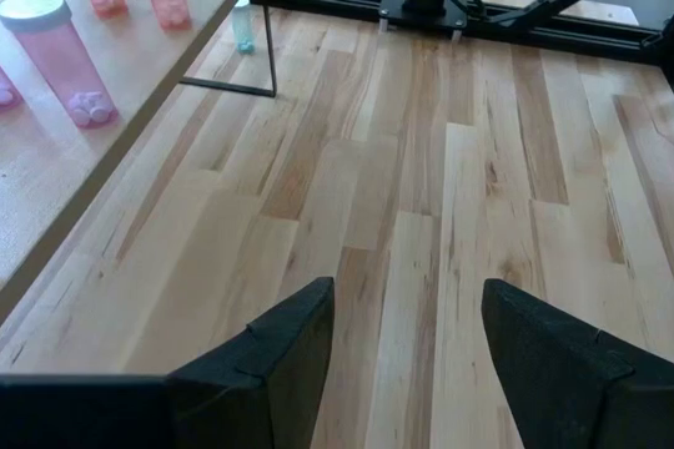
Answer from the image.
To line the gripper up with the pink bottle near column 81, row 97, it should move 0.172 m to the left and 0.048 m up.
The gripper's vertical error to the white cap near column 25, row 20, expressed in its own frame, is 0.081 m up.
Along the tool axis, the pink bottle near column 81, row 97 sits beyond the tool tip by 0.130 m.
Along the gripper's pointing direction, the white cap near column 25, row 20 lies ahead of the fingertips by 0.098 m.
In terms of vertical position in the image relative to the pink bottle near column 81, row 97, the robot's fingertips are further down.
